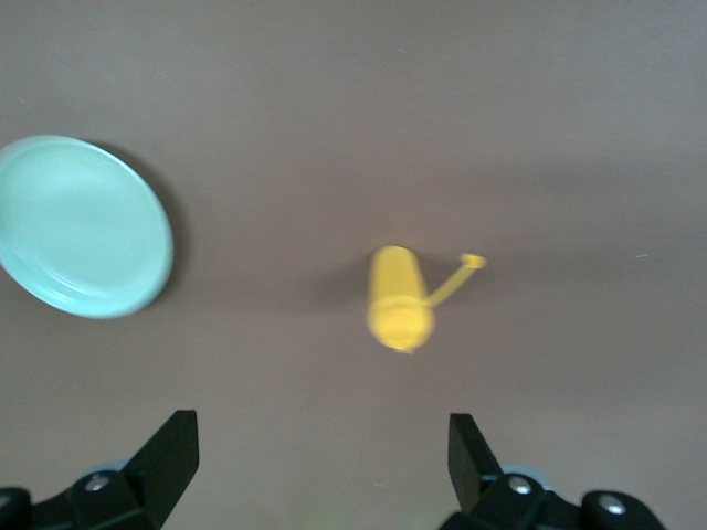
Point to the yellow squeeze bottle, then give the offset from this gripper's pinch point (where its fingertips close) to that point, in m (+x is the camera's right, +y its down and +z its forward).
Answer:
(398,299), offset (0.045, -0.033, 0.189)

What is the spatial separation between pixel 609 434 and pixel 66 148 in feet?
2.40

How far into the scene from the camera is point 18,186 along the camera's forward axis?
17.92 inches

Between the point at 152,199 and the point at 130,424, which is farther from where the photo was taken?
the point at 130,424

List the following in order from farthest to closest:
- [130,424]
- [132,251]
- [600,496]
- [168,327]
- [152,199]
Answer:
[130,424] → [168,327] → [132,251] → [152,199] → [600,496]

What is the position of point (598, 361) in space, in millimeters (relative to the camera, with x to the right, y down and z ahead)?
(299, 117, 525)

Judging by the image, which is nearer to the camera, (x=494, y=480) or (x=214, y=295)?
(x=494, y=480)

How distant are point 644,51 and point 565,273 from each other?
231mm

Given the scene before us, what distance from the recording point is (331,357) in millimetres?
533

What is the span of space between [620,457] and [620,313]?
0.737 feet

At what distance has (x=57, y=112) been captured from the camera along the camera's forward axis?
0.44 metres

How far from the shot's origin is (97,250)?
0.49m

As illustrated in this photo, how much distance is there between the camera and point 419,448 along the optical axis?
0.58 meters

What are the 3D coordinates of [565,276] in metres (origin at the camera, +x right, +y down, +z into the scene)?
(0.238, 0.011, 0.486)

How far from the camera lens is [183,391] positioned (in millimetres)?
558

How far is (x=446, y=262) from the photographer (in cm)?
48.4

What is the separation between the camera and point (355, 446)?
582mm

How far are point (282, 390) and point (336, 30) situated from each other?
42.0cm
